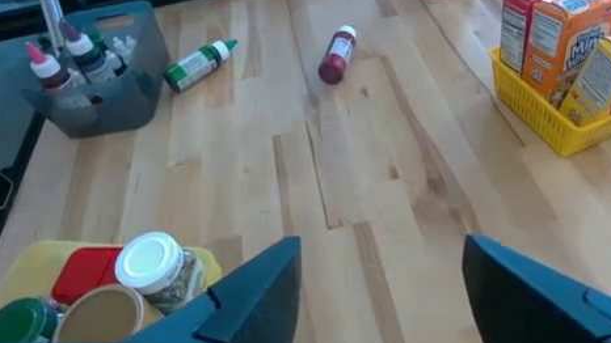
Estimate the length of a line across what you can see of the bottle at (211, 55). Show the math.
True size ≈ 11.9 cm
Opposite edges: (169, 83), (235, 40)
Apparent size = sqrt((235 - 169)^2 + (83 - 40)^2) = 79 px
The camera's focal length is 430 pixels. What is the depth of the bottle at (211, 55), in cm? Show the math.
Depth = focal length * true size / apparent size = 430 * 11.9 / 79 = 64.8 cm
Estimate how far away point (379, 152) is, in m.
0.490
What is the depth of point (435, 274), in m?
0.388
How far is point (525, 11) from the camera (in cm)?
42.2
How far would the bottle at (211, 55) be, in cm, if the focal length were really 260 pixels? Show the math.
Depth = focal length * true size / apparent size = 260 * 11.9 / 79 = 39.2 cm
